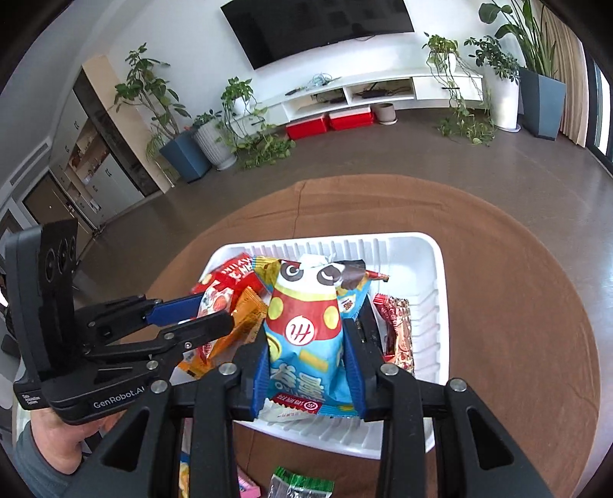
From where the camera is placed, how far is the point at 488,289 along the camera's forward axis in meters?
0.175

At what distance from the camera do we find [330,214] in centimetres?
31.9

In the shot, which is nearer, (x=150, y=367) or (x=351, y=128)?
(x=150, y=367)

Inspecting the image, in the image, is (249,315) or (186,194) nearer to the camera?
(249,315)

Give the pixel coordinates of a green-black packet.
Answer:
(299, 485)

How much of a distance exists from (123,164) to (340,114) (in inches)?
108.78

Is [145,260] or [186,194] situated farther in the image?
[186,194]

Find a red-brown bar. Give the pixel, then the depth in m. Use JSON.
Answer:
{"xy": [399, 330], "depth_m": 0.158}

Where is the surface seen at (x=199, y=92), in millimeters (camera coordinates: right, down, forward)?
(-1056, -1687, 1653)

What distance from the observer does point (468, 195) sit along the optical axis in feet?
0.828

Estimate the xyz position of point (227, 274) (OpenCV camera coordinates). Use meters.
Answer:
(-0.085, 0.010, 0.243)

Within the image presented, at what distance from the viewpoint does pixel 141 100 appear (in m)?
1.508

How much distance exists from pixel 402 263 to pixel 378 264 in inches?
0.99

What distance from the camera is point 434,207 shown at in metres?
0.260

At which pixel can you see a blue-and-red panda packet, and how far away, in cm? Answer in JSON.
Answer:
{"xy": [307, 326], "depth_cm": 10.1}

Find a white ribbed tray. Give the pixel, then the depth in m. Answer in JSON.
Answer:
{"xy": [441, 276], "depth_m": 0.173}

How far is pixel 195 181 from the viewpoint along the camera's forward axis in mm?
2195

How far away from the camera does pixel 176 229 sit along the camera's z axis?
168.9 cm

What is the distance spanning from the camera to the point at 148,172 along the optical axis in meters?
2.247

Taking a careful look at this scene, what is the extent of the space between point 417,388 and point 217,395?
0.065 meters

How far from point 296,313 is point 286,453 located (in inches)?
5.73
